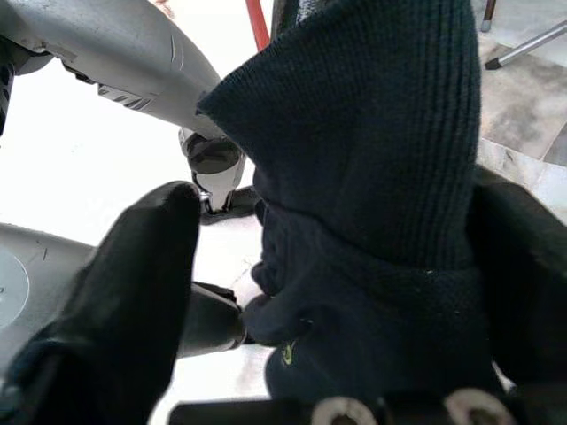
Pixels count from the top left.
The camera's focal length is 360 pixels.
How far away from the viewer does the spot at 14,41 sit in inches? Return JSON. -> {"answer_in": 10.0}
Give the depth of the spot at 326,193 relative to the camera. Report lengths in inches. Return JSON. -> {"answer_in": 3.1}
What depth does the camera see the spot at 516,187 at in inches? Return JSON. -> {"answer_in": 3.0}
